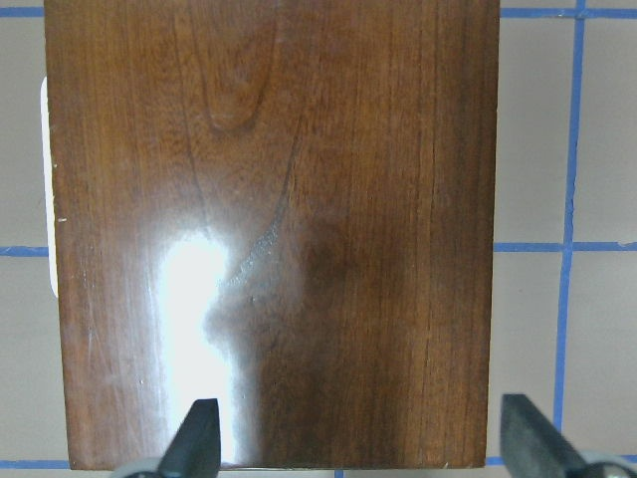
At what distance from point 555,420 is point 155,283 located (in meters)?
0.464

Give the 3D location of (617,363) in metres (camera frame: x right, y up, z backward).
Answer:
(0.326, -0.136, -0.506)

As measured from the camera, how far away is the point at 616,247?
19.42 inches

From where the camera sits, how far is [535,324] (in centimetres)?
50.0

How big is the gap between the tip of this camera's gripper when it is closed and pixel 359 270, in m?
0.121

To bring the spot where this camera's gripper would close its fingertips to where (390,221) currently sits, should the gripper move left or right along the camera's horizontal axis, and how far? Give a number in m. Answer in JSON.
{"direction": "right", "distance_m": 0.028}

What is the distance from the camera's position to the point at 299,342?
0.278 m

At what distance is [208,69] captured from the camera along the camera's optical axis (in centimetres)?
26.2

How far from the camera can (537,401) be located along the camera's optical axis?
50.8cm

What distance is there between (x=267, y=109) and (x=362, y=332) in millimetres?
143

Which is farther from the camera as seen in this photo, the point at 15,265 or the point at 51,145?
the point at 15,265

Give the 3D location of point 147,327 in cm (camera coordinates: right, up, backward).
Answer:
(-10.3, -5.1, -27.5)

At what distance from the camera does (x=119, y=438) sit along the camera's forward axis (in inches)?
11.09

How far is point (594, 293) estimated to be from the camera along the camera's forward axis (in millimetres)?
498

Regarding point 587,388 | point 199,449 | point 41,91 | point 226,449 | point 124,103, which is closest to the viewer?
point 199,449

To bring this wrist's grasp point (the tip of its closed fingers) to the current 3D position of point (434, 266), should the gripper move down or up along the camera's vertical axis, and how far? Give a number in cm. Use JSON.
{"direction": "up", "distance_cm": 4.2}

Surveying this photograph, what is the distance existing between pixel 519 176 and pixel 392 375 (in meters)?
0.300

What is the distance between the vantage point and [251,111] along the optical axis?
0.265m

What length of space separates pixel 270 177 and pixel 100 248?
0.108 metres

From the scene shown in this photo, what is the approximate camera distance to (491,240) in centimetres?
27.4

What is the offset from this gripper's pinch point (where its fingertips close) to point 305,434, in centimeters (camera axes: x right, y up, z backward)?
(-2.2, -6.2, -12.4)

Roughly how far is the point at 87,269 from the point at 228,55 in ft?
0.489

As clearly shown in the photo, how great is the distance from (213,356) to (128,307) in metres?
0.058

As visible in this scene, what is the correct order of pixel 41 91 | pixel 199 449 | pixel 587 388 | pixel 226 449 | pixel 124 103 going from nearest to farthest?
1. pixel 199 449
2. pixel 124 103
3. pixel 226 449
4. pixel 41 91
5. pixel 587 388

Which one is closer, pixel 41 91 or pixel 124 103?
pixel 124 103

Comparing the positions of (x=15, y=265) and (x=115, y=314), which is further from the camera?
(x=15, y=265)

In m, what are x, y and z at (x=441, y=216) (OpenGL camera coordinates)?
(0.071, 0.014, -0.272)
